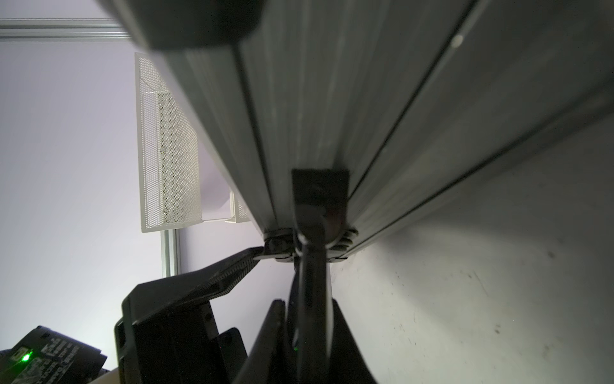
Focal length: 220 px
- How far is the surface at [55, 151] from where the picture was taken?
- The surface at [55, 151] has a depth from the camera of 54.9 cm.
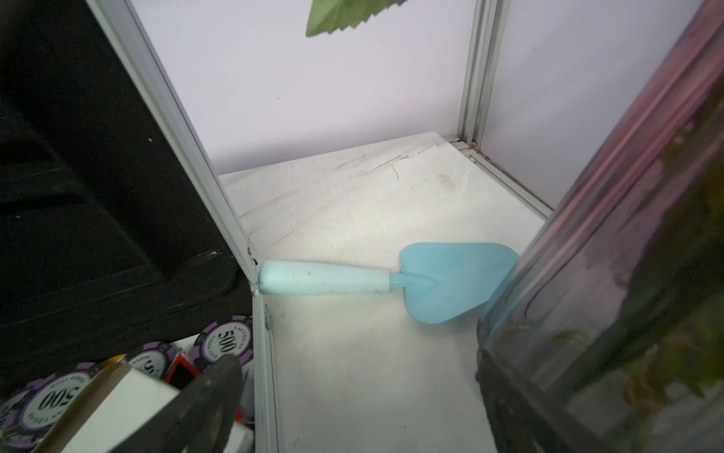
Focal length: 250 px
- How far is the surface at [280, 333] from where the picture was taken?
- The surface at [280, 333] has a depth from the camera of 19.4 cm.
